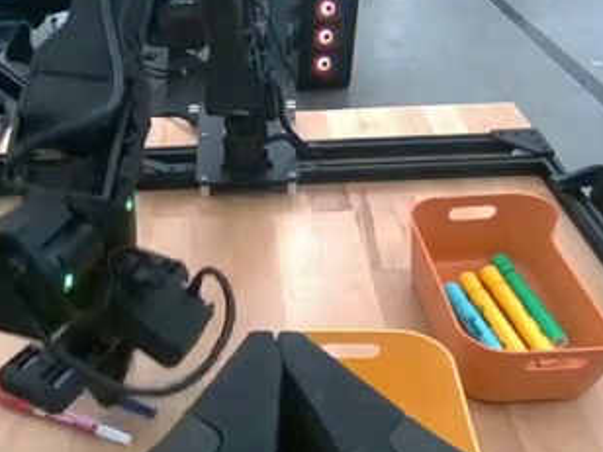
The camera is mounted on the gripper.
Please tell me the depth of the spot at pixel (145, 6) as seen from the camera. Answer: 41.8 cm
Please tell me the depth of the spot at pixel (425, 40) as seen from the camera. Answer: 327.6 cm
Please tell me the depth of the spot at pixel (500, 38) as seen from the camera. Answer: 330.5 cm
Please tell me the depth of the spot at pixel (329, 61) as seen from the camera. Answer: 276.2 cm
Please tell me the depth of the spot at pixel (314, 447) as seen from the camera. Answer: 7.7 cm
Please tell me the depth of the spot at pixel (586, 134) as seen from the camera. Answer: 255.3 cm
